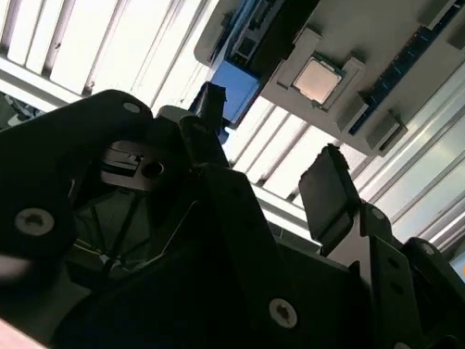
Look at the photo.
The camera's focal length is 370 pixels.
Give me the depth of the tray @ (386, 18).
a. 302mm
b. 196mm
a. 302mm
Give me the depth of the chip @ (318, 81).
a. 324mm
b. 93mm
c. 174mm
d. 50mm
a. 324mm
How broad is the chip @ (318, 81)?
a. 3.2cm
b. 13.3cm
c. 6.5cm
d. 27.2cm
a. 3.2cm
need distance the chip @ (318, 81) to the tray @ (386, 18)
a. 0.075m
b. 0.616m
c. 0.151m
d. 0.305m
a. 0.075m
